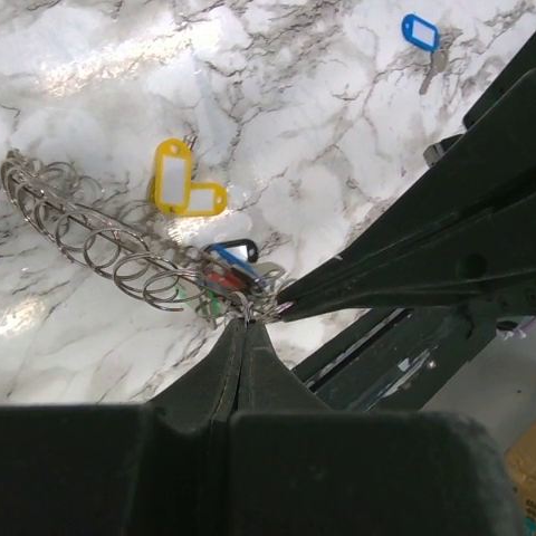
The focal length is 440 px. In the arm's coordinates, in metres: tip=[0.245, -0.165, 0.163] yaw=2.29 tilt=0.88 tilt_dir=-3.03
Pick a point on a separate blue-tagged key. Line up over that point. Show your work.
Separate blue-tagged key: pixel (421, 34)
Where the gripper would land: (117, 265)
Gap right in the image ~ 0.279 m
Gap up in the image ~ 0.182 m
Image right, in the arm's axes = (cos(yaw), sin(yaw)) = (cos(2.29), sin(2.29)) = (-0.659, 0.752)
Image up, in the arm's axes = (-sin(yaw), cos(yaw)) = (-0.752, -0.659)
Move = gap right * image right + gap up * image up = 0.279 * (-0.659, 0.752) + 0.182 * (-0.752, -0.659) = (-0.321, 0.090) m
Goal = tip + move = (0.245, -0.165) + (-0.321, 0.090) = (-0.076, -0.075) m
Length of the move = sqrt((-0.321)**2 + 0.090**2) = 0.333 m
Lined up already (within 0.02 m)? 0.333 >= 0.02, so no
